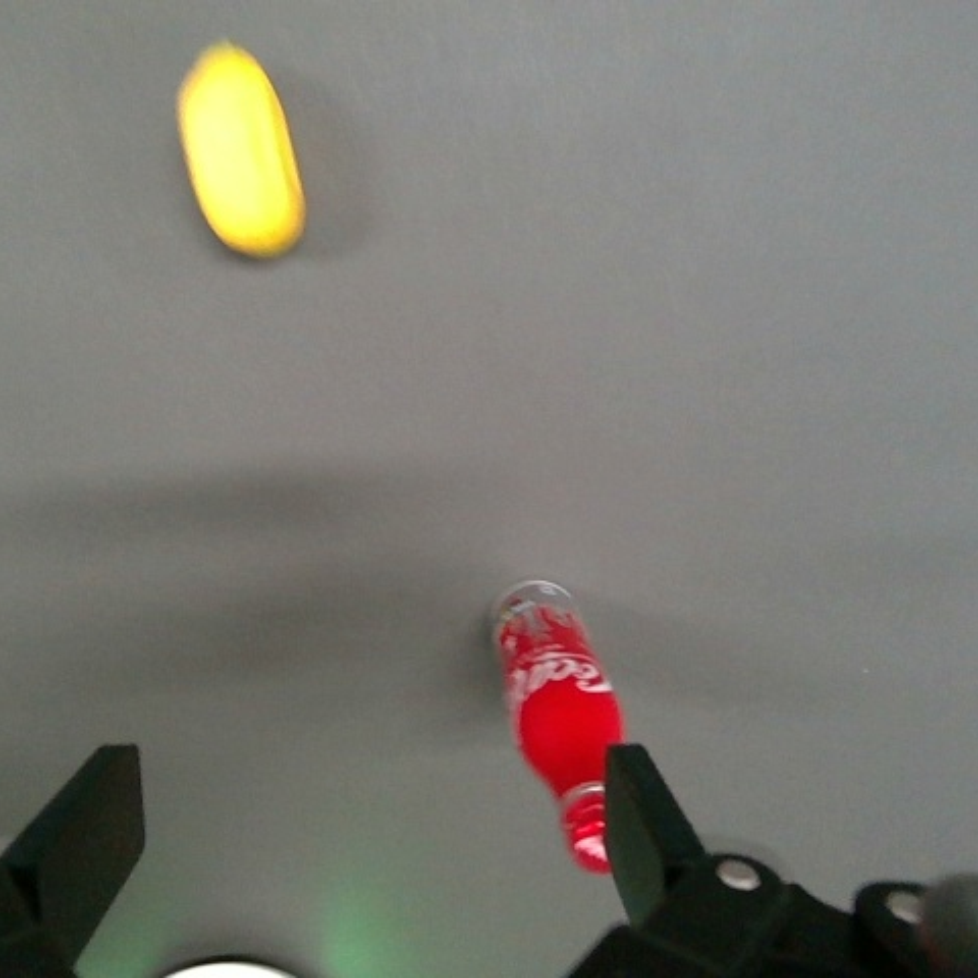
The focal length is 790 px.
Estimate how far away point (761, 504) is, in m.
0.443
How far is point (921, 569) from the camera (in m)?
0.460
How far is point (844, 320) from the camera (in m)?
0.411
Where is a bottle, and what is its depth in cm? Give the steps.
Location: (563, 708)
Opposite edges: (518, 746), (618, 705)
Span in pixels = √((618 − 518)² + (746 − 705)²) = 108 px
Physical span ≈ 4.7 cm
Depth = focal length × physical span ÷ span in pixels = 790 × 4.7 ÷ 108 = 34.4 cm
